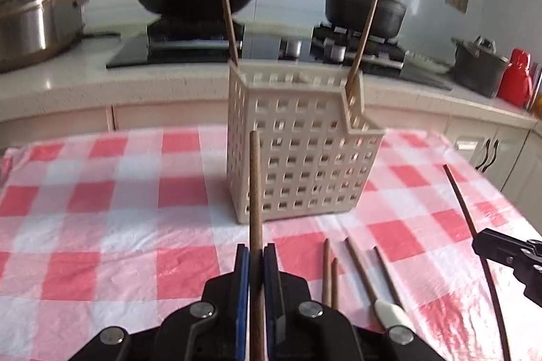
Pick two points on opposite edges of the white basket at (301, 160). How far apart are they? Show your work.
Physical size ≈ 16.1 cm
Edges: (304, 216), (308, 66)
Size in pixels = √((308 − 304)² + (216 − 66)²) = 150 px
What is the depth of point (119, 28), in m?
0.777
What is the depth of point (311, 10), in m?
0.913
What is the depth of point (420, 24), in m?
1.015
